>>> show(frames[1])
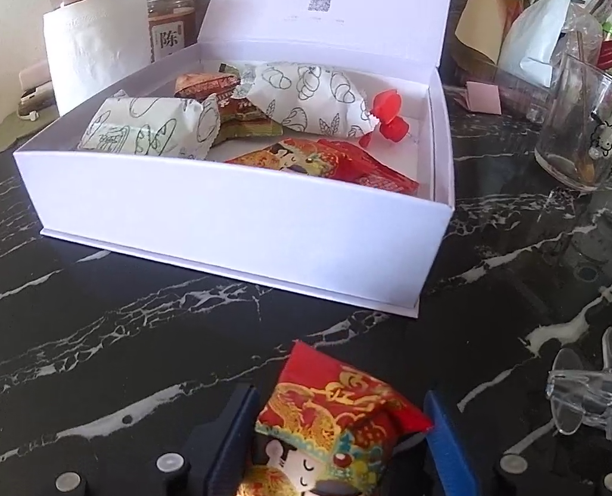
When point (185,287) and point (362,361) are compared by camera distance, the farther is point (185,287).
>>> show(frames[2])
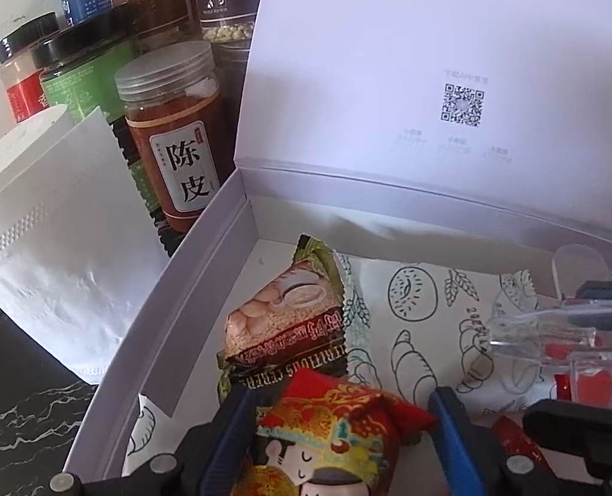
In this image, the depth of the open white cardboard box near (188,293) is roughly 163 mm.
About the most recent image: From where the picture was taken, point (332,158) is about 179 mm away.
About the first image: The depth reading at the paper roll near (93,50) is 215 mm.
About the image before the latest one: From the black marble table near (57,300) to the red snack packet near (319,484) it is 154 mm.
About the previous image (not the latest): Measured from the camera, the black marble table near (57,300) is 154 mm away.
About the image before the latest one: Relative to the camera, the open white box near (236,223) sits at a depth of 145 mm.
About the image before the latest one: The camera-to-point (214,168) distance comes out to 129 mm.
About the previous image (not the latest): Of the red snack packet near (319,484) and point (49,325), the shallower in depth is the red snack packet near (319,484).
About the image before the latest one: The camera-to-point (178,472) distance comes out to 68 mm.
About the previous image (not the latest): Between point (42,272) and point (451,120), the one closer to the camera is point (42,272).
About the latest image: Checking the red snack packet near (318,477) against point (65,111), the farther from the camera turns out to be point (65,111).
